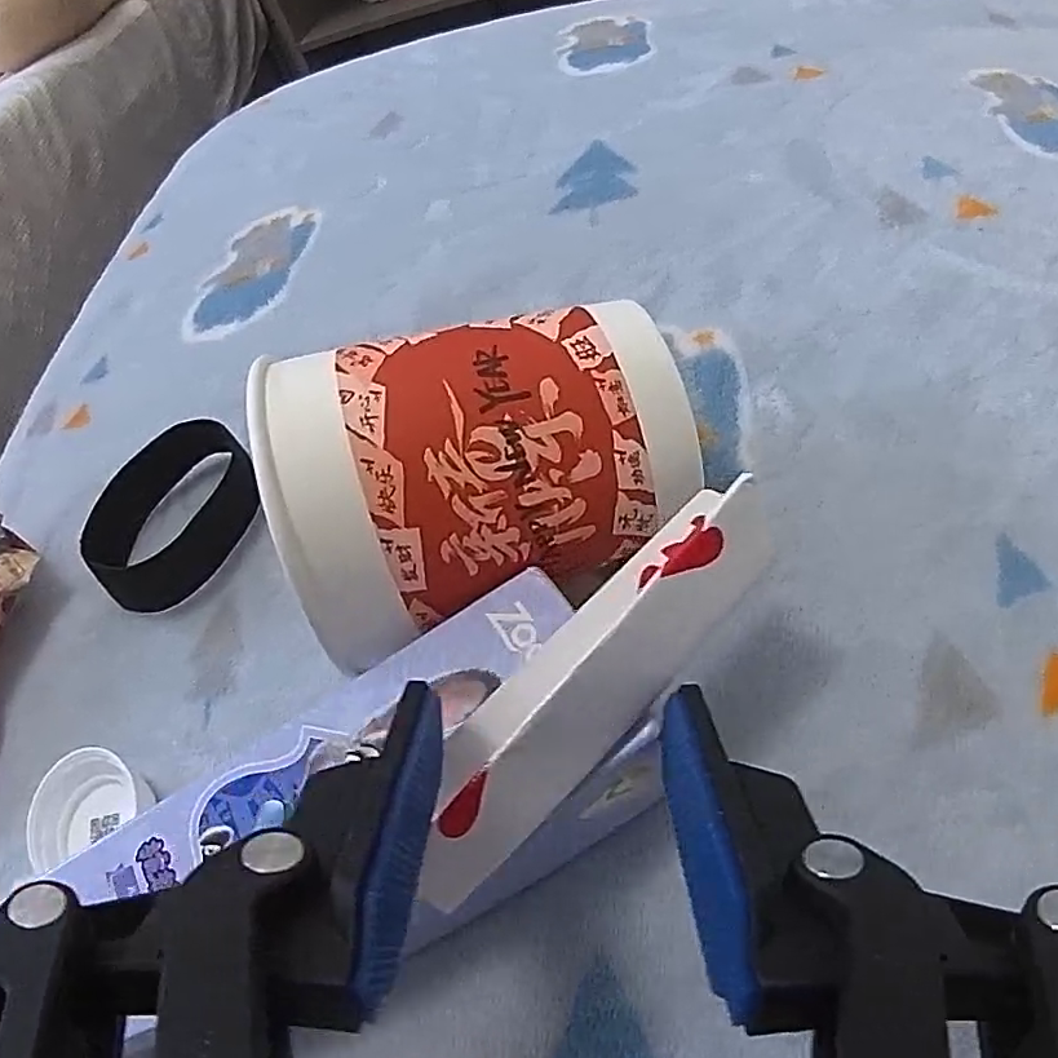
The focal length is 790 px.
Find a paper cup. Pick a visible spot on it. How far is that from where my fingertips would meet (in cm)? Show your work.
Where the fingertips would meet: at (560, 726), depth ≈ 12.9 cm
Paper cup: at (425, 466), depth ≈ 13.9 cm
Forward = object depth − fingertip depth = 13.9 − 12.9 = 1.0 cm
Right of the fingertips ≈ -2.4 cm
Down from the fingertips ≈ -4.4 cm
Distance = √(forward² + right² + down²) = √(1.0² + (-2.4)² + (-4.4)²) = 5.1 cm
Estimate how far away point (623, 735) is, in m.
0.126
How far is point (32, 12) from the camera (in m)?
0.750
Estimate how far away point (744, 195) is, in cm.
26.2
